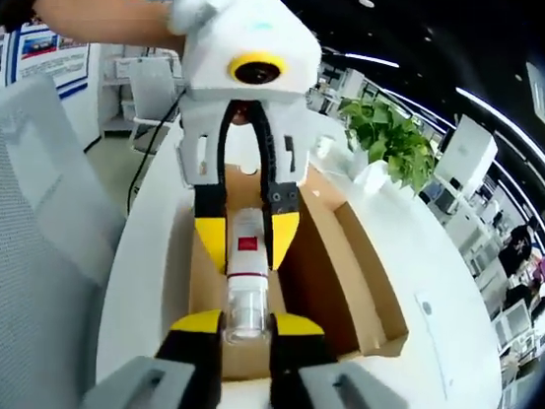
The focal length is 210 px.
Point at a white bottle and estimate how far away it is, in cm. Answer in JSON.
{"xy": [248, 269], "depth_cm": 14.1}
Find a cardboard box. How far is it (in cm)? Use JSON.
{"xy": [331, 281], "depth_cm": 21.8}
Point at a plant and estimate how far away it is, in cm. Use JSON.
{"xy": [392, 139], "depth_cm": 46.7}
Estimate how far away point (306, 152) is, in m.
0.150
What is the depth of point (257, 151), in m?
0.604
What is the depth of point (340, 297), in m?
0.198
